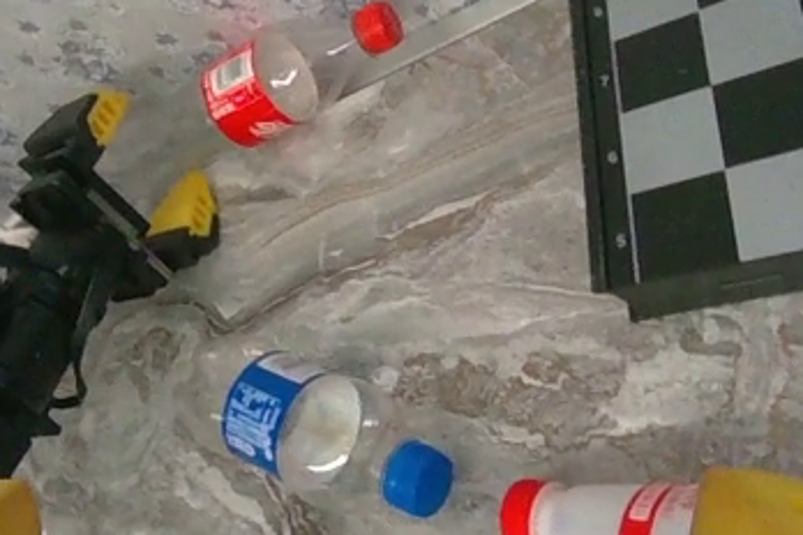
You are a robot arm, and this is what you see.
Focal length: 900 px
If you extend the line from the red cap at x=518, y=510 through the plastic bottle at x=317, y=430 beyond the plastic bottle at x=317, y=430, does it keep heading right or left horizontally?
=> Left
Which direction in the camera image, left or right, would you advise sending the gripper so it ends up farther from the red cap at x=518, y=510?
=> Left
